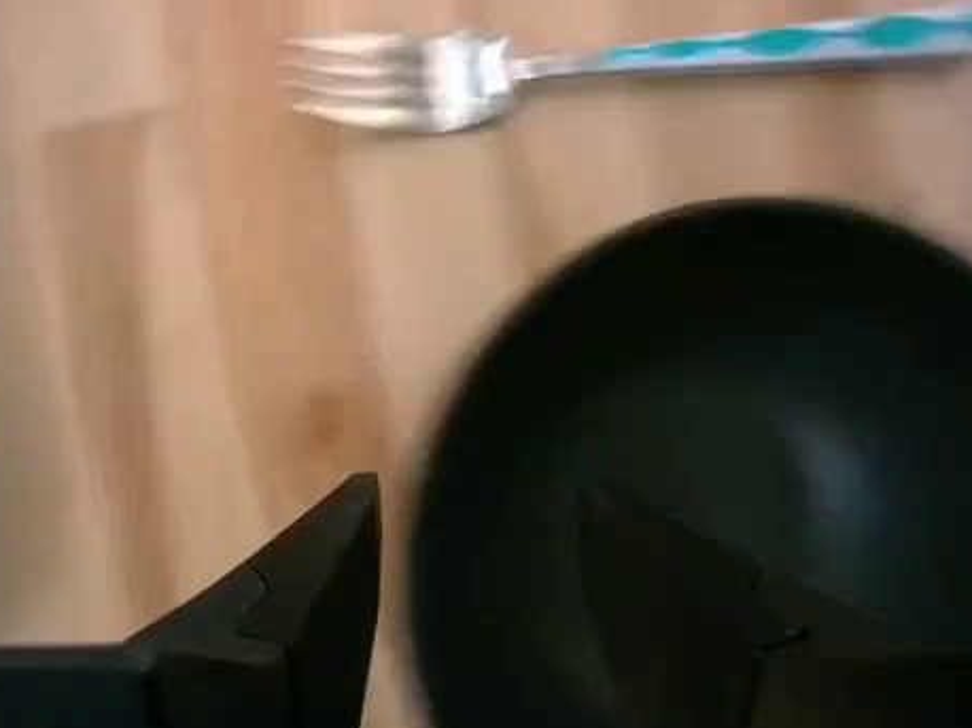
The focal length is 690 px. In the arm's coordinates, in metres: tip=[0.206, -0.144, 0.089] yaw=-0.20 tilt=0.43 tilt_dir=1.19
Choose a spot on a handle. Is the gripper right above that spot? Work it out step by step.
Handle: at (936, 35)
Where the gripper would land: (427, 473)
Gap right in the picture ≈ 0.150 m
Gap up in the picture ≈ 0.129 m
Picture right, in the arm's axes = (cos(yaw), sin(yaw)) = (cos(-0.20), sin(-0.20)) = (0.980, -0.199)
Picture up, in the arm's axes = (-sin(yaw), cos(yaw)) = (0.199, 0.980)
Move = gap right * picture right + gap up * picture up = 0.150 * (0.980, -0.199) + 0.129 * (0.199, 0.980) = (0.173, 0.097) m
New position = tip + move = (0.206, -0.144) + (0.173, 0.097) = (0.379, -0.047) m
Length of the move = sqrt(0.173^2 + 0.097^2) = 0.198 m
Lined up (within 0.02 m)? 0.198 >= 0.02, so no
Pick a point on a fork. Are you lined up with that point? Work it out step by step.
Fork: at (395, 81)
Where the gripper would land: (427, 473)
Gap right in the picture ≈ -0.010 m
Gap up in the picture ≈ 0.114 m
Picture right, in the arm's axes = (cos(yaw), sin(yaw)) = (cos(-0.20), sin(-0.20)) = (0.980, -0.199)
Picture up, in the arm's axes = (-sin(yaw), cos(yaw)) = (0.199, 0.980)
Move = gap right * picture right + gap up * picture up = -0.010 * (0.980, -0.199) + 0.114 * (0.199, 0.980) = (0.013, 0.114) m
New position = tip + move = (0.206, -0.144) + (0.013, 0.114) = (0.219, -0.030) m
Length of the move = sqrt(0.013^2 + 0.114^2) = 0.115 m
Lined up (within 0.02 m)? 0.115 >= 0.02, so no
